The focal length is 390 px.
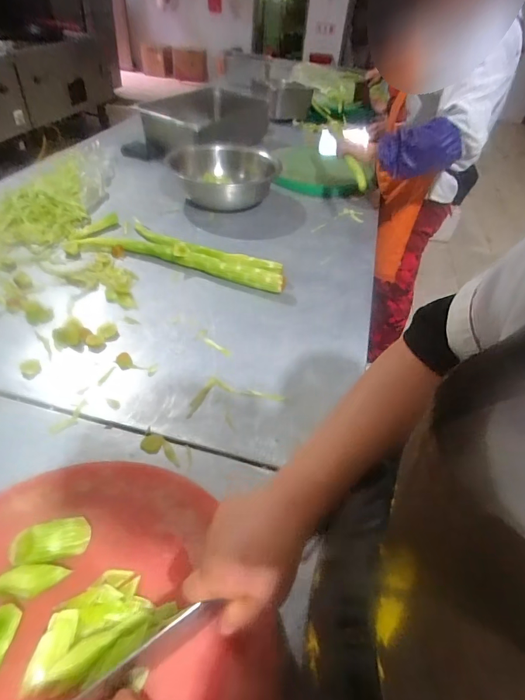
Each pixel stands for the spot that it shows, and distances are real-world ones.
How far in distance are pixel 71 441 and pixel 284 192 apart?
107.4 centimetres

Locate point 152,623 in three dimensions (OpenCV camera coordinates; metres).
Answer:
(-0.109, 0.272, 0.385)

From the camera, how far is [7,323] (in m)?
0.737

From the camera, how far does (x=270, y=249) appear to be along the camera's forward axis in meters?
1.062

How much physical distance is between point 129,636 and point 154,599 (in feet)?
0.123

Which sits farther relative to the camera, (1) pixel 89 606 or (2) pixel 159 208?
(2) pixel 159 208

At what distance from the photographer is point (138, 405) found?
24.31 inches

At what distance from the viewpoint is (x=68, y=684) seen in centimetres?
34.8

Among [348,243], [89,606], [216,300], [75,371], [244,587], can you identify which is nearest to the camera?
[244,587]

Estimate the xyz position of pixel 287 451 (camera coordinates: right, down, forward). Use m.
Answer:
(0.038, 0.154, 0.585)

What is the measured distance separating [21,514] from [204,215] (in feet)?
3.077

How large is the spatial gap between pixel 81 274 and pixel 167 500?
59.1 cm

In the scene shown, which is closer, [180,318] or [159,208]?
[180,318]

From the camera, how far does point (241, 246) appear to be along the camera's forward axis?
3.548 feet

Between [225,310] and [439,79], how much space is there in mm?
773

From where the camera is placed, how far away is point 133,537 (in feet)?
1.474

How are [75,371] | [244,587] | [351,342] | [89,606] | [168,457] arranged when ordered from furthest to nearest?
1. [351,342]
2. [75,371]
3. [168,457]
4. [89,606]
5. [244,587]

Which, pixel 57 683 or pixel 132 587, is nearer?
pixel 57 683

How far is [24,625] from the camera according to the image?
15.06 inches

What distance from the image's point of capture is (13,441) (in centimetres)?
56.0

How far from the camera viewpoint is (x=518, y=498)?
0.169 meters

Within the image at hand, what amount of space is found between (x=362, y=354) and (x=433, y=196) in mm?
870

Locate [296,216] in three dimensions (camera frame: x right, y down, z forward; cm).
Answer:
(10.9, -42.7, 124.0)
